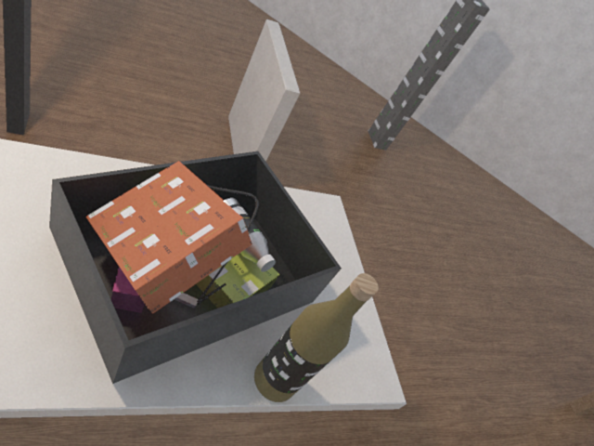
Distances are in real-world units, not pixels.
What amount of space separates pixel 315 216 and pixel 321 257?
0.774 feet

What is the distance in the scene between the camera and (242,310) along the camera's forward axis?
0.73 meters

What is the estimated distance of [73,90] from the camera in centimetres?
212.8

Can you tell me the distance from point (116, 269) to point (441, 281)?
1870 mm

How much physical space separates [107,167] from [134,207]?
24.1 centimetres

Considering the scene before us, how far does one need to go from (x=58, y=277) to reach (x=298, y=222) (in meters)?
0.43

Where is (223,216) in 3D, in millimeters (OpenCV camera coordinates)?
(-108, -10, 681)

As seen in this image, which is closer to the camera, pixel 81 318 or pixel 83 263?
pixel 83 263

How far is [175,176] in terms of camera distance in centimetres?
77.0

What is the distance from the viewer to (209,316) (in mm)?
669

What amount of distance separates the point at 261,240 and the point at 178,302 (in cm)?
17.7

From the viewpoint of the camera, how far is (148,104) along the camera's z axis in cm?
228.5

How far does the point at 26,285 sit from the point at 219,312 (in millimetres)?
309

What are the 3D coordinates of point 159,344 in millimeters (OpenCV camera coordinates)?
(-192, 169, 644)

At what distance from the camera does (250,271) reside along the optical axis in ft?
2.75

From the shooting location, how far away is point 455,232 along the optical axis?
266.0cm

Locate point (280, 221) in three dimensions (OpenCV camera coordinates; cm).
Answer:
(-3.3, -0.3, 93.5)

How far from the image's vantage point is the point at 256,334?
0.82 m

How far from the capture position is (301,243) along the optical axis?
35.49 inches
